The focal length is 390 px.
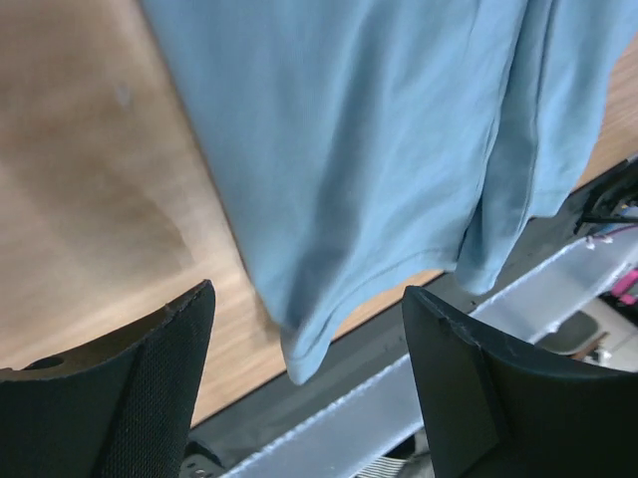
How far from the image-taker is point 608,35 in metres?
0.184

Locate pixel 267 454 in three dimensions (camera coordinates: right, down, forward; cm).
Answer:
(-4.7, 19.1, 34.8)

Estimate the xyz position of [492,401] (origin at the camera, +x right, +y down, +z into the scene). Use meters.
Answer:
(0.034, 0.031, 0.075)

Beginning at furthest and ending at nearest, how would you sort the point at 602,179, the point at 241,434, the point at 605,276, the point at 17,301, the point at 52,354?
the point at 605,276
the point at 602,179
the point at 241,434
the point at 52,354
the point at 17,301

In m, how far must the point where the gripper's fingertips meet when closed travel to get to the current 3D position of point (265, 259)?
0.030

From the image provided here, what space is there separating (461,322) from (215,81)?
0.311ft

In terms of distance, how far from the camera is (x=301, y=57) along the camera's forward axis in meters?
0.120

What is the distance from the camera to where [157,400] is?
3.63 inches

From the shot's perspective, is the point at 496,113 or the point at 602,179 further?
the point at 602,179

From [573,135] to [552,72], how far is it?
61 millimetres

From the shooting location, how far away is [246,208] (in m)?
0.147

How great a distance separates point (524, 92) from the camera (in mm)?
167

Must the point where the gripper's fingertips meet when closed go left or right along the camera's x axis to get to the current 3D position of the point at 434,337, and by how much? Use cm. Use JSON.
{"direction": "right", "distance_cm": 3.6}

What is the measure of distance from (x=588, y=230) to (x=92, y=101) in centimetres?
49.7

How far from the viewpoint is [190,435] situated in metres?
0.255

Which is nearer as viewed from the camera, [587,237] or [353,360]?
[353,360]

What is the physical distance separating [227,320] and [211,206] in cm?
7.3

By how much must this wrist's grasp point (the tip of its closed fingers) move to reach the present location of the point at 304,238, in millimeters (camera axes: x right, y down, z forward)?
(-3, -19, 22)

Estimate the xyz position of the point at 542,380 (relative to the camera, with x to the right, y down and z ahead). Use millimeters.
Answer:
(34, 21, 59)

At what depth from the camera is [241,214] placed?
0.148m

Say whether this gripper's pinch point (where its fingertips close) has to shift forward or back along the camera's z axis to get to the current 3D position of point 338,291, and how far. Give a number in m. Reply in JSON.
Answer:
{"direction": "forward", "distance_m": 0.046}

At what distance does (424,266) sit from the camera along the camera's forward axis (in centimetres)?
24.8

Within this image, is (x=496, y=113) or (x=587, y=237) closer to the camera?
(x=496, y=113)

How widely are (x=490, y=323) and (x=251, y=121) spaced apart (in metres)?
0.390

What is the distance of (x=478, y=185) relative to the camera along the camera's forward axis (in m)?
0.207

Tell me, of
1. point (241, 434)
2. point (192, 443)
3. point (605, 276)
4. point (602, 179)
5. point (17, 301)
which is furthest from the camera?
point (605, 276)

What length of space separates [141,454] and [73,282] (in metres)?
0.072
